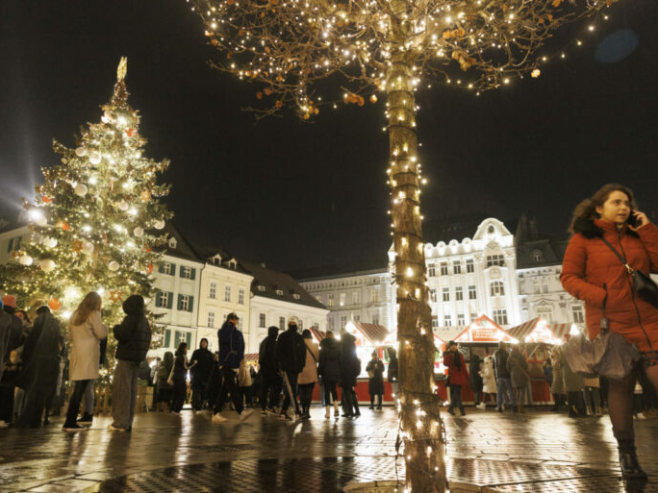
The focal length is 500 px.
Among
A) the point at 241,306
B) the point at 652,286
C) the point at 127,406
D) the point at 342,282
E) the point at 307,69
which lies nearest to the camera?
the point at 652,286

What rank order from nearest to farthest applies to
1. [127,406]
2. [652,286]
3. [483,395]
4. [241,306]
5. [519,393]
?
[652,286] → [127,406] → [519,393] → [483,395] → [241,306]

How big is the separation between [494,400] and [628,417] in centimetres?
1634

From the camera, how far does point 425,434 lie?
126 inches

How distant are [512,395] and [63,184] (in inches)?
617

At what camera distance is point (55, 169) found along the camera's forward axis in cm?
1608

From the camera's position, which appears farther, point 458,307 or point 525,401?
point 458,307

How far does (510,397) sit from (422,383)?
507 inches

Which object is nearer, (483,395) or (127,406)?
(127,406)

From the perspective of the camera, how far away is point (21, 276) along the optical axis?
15584 mm

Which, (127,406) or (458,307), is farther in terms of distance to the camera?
(458,307)

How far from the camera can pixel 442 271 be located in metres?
60.2

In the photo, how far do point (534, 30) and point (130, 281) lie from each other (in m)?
14.3

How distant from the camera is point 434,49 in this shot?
4.92 metres

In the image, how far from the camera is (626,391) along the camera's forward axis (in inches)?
142

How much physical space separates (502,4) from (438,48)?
710 millimetres

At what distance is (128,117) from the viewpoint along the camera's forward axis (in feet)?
56.8

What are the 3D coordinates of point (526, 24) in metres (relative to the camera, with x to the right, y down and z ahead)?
(2.08, -2.33, 5.24)

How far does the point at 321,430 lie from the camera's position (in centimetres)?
815

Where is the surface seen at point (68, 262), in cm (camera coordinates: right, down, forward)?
(-811, 51, 1532)

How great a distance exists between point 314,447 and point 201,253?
4518 centimetres

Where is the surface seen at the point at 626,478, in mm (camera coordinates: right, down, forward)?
(2113, 1646, 3551)

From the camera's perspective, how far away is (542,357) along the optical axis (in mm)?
22165
